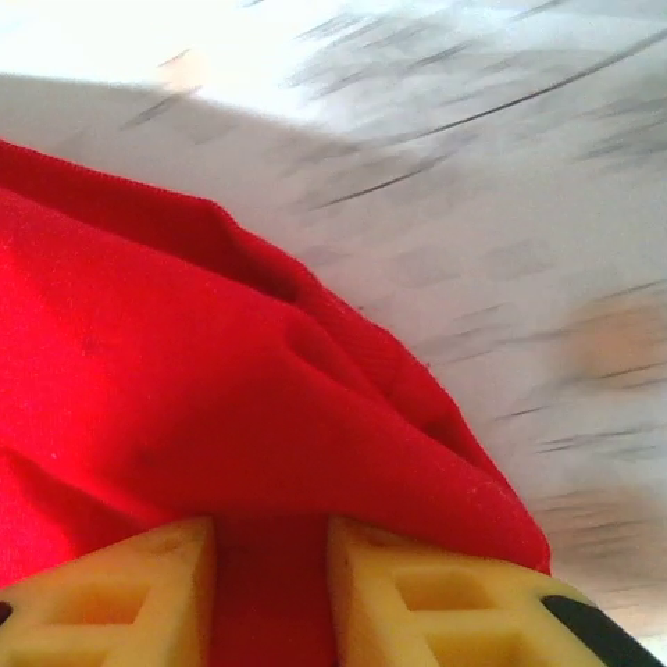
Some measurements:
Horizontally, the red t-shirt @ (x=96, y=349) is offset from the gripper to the left.
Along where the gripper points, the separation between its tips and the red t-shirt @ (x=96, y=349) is 0.3 inches.
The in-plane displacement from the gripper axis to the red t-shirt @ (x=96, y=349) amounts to 1.1 inches to the left and 1.3 inches up.
